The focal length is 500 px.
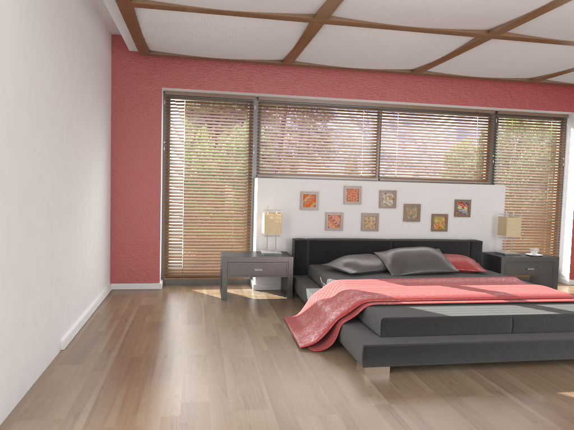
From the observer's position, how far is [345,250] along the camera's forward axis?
529 centimetres

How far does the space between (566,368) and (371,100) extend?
3357 mm

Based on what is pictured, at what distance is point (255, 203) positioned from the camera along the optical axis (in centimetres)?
543

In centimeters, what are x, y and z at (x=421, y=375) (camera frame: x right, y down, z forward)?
(82, 98, 302)

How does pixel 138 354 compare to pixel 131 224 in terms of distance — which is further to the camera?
pixel 131 224

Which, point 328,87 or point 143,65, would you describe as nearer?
point 143,65

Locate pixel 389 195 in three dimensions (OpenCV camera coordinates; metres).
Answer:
(1.14, -0.22, 5.53)

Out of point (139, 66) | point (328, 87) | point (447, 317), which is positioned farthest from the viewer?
point (328, 87)

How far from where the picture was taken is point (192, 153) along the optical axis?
541 centimetres

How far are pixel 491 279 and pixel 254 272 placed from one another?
2.18m

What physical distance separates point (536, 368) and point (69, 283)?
3194 mm

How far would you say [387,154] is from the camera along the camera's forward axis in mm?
5803

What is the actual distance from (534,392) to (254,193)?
349cm

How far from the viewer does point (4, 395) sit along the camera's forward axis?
7.62 feet

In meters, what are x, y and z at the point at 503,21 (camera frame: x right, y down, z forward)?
(1.58, -1.42, 3.64)

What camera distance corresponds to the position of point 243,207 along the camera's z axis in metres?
5.53

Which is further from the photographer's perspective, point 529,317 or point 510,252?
point 510,252

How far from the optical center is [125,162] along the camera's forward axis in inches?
201

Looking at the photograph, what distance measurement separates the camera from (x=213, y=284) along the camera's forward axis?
5.54m

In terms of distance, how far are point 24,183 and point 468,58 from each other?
388cm

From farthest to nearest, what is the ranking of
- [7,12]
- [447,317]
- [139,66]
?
[139,66] > [447,317] > [7,12]

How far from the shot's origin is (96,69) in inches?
168

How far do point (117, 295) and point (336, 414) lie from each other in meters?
3.09
